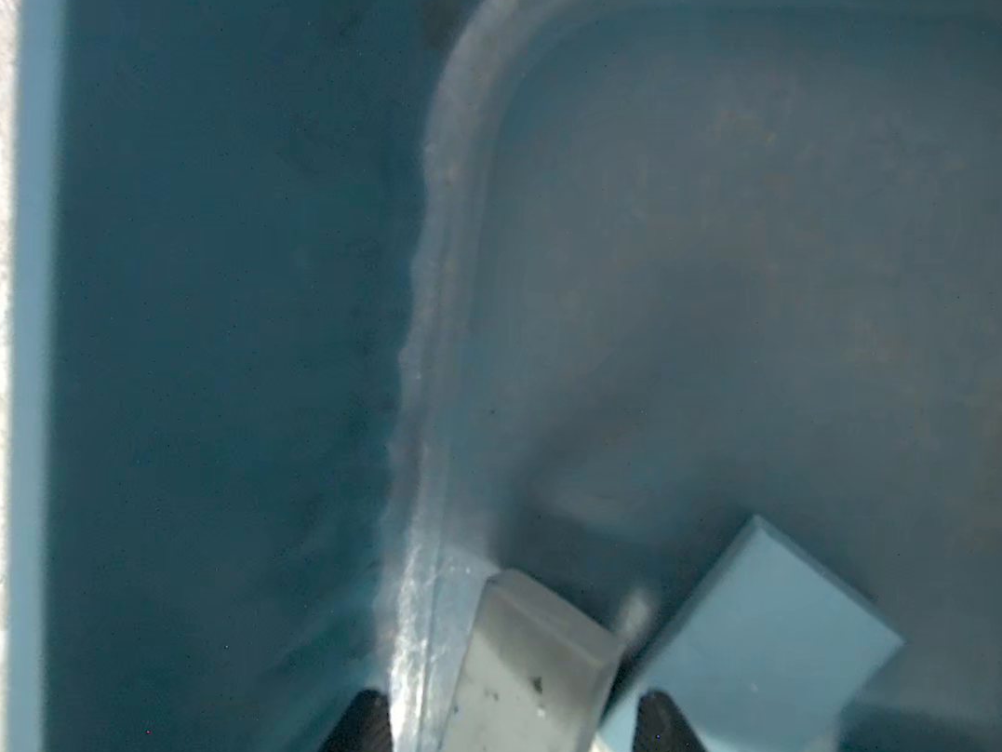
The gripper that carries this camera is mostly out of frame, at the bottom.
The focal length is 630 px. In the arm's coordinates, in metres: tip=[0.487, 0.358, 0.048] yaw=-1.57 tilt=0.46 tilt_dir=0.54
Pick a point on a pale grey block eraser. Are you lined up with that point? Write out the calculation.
Pale grey block eraser: at (526, 720)
Where the gripper would land: (537, 687)
Offset right in the image ~ -0.002 m
Offset up in the image ~ -0.007 m
Image right, in the arm's axes = (cos(yaw), sin(yaw)) = (cos(-1.57), sin(-1.57)) = (0.001, -1.000)
Image up, in the arm's axes = (-sin(yaw), cos(yaw)) = (1.000, 0.001)
Move = offset right * image right + offset up * image up = -0.002 * (0.001, -1.000) + (-0.007) * (1.000, 0.001) = (-0.007, 0.002) m
Target = tip + move = (0.487, 0.358) + (-0.007, 0.002) = (0.480, 0.360) m
Distance to move = sqrt((-0.007)**2 + 0.002**2) = 0.007 m
Lined up (within 0.02 m)? 0.007 < 0.02, so yes
